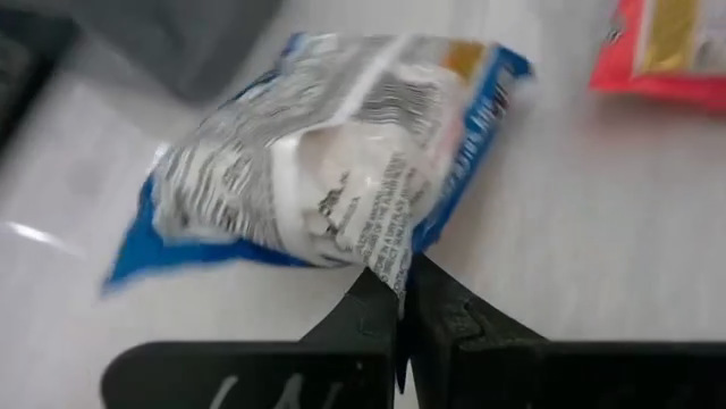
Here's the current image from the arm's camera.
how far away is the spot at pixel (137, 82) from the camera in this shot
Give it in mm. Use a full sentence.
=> Relative to the camera, the spot at pixel (137, 82) sits at a depth of 260 millimeters.
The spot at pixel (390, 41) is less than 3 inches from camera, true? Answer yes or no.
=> No
